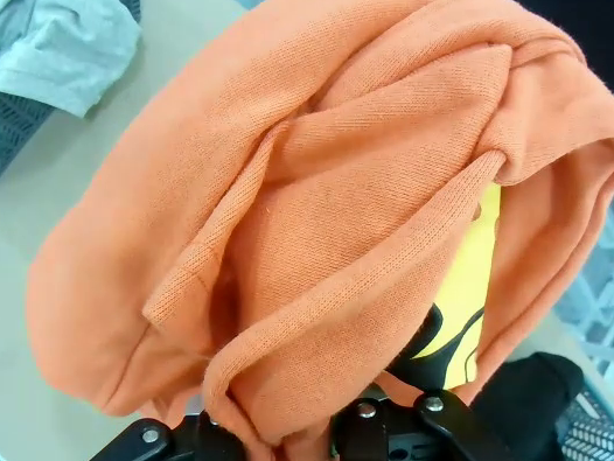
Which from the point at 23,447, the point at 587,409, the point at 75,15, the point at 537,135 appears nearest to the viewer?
the point at 537,135

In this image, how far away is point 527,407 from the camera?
0.367 metres

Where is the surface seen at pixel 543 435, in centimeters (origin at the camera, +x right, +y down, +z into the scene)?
(24.9, 20.9, 35.6)

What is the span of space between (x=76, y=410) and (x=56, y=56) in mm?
357

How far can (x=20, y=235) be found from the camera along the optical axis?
38.2cm

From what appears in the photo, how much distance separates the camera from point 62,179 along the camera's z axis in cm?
39.6

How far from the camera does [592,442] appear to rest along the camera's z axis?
0.469 m

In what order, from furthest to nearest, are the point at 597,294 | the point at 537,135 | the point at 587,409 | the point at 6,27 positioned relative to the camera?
the point at 597,294 → the point at 587,409 → the point at 6,27 → the point at 537,135

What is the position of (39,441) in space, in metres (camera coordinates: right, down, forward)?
(-0.305, 0.236, 0.370)

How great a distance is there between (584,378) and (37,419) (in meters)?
0.619

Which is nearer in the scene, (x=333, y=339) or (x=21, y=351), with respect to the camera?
(x=333, y=339)

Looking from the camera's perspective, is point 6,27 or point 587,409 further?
point 587,409

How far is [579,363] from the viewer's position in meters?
0.536

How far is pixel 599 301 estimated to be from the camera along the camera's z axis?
1613 millimetres

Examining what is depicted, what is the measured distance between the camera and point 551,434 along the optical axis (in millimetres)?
369

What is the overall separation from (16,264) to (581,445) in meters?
0.788

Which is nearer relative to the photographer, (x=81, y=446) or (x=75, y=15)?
(x=75, y=15)

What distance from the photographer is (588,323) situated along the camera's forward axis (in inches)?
58.03

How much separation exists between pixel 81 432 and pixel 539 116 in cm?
49.1

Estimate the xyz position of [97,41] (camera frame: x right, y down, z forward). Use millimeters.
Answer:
(-175, -163, 304)

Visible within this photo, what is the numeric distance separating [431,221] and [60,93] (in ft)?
1.164

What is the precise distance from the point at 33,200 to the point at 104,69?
6.54 inches

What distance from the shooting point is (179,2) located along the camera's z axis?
17.11 inches
